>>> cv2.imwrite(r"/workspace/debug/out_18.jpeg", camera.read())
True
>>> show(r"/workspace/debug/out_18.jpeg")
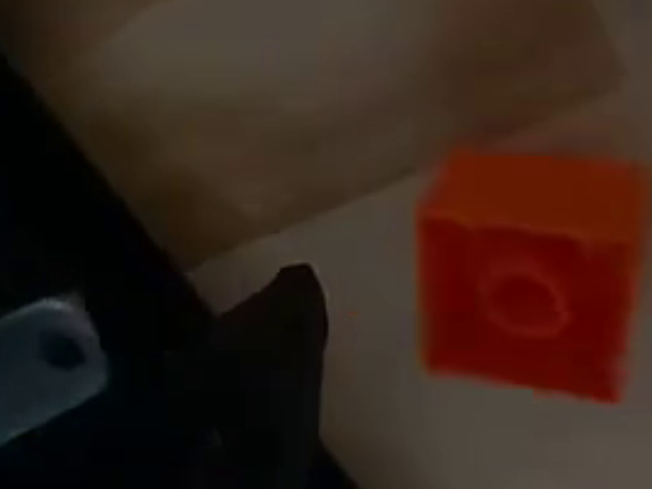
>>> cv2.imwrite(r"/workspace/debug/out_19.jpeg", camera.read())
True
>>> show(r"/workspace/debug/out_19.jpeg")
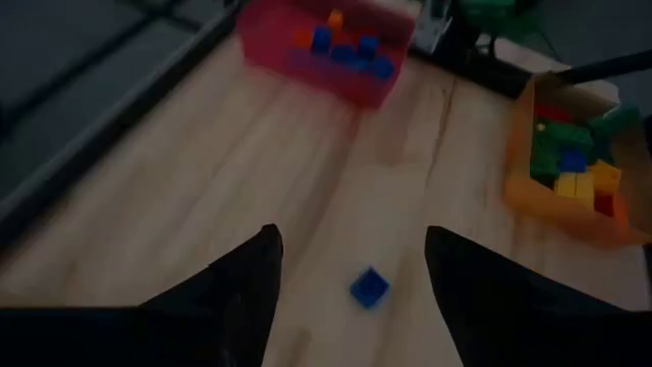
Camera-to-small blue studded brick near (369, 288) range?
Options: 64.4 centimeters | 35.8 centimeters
35.8 centimeters
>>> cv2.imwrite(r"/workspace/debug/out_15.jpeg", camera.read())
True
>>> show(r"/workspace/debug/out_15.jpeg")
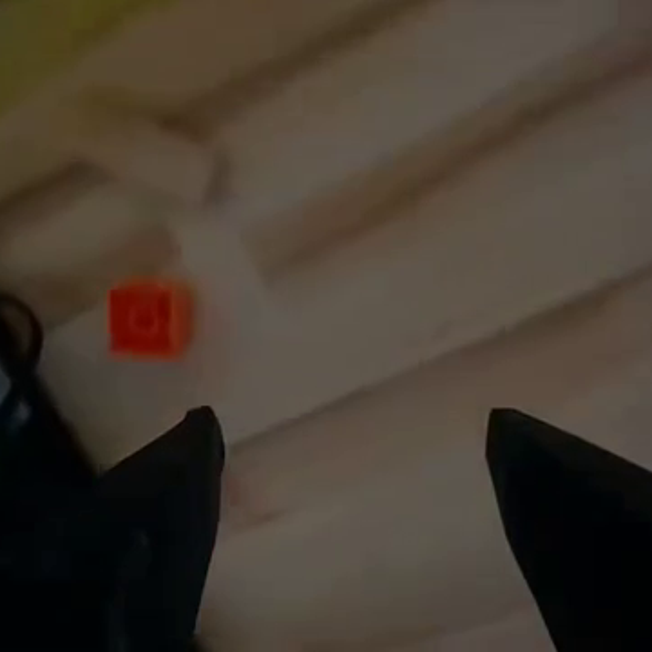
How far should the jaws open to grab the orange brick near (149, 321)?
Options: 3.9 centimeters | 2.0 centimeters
3.9 centimeters
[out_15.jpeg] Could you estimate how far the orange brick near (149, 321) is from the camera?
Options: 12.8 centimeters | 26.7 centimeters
26.7 centimeters
